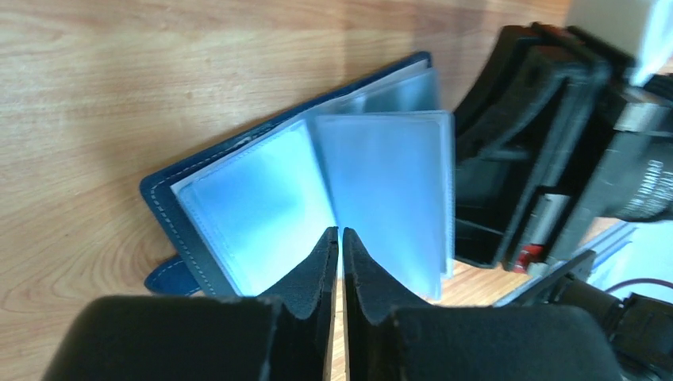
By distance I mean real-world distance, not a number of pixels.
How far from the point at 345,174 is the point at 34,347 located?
0.457ft

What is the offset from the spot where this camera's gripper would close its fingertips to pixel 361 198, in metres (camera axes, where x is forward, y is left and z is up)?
(0.008, -0.010, 0.015)

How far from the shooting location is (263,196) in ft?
0.504

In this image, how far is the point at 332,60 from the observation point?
0.523ft

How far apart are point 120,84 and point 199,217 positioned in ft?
0.183

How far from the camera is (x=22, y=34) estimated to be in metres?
0.099

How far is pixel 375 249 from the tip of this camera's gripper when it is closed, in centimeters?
2.4

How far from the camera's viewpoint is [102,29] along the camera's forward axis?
10.9cm

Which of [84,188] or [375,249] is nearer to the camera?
[84,188]

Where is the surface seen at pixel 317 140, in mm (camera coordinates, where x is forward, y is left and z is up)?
(161, 12, 25)

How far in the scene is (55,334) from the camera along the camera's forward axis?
13.2 centimetres

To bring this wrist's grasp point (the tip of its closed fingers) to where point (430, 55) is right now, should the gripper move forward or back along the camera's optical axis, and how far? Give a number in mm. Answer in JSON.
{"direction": "forward", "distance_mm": 42}

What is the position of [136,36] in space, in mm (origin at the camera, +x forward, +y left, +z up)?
(115, 70, 53)

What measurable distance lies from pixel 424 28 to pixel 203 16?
115 millimetres

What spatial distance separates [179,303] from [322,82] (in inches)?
5.60

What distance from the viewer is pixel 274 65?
14.5 cm

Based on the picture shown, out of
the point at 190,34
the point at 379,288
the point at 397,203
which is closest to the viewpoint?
the point at 379,288

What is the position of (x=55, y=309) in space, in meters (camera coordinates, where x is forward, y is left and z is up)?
(0.129, 0.109, -0.044)

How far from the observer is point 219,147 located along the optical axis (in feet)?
0.463

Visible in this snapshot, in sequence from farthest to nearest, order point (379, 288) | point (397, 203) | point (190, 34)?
point (397, 203) > point (190, 34) > point (379, 288)

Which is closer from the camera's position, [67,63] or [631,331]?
[67,63]

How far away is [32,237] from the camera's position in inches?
4.62

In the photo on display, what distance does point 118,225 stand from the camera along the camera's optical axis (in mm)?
132

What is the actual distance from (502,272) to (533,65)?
0.284 meters

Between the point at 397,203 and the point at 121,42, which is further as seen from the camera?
the point at 397,203

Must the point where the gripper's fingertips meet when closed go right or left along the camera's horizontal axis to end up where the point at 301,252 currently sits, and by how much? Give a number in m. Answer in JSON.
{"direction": "left", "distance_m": 0.019}

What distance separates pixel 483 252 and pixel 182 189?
13.8 centimetres
